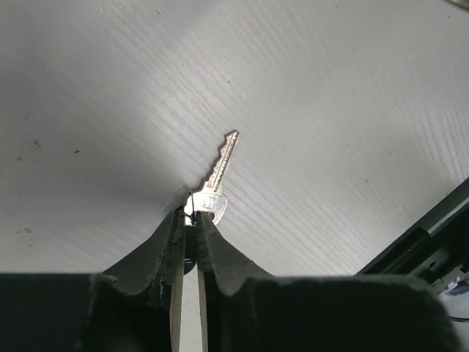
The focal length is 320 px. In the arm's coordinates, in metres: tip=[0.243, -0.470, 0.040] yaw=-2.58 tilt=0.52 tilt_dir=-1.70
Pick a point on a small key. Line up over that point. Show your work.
Small key: pixel (207, 201)
Going straight down, the gripper lands at: (182, 205)
Offset right in the picture ≈ 0.012 m
Offset up in the picture ≈ 0.002 m
Picture right, in the arm's axes = (cos(yaw), sin(yaw)) = (cos(-2.58), sin(-2.58)) = (-0.846, -0.533)
Picture up, in the arm's axes = (-sin(yaw), cos(yaw)) = (0.533, -0.846)
Move = offset right × picture right + offset up × picture up = 0.012 × (-0.846, -0.533) + 0.002 × (0.533, -0.846) = (-0.009, -0.008) m
Target = tip + move = (0.243, -0.470) + (-0.009, -0.008) = (0.234, -0.478) m
Length of the move = √((-0.009)² + (-0.008)²) = 0.012 m
Already lined up (within 0.02 m)? 0.012 < 0.02, so yes
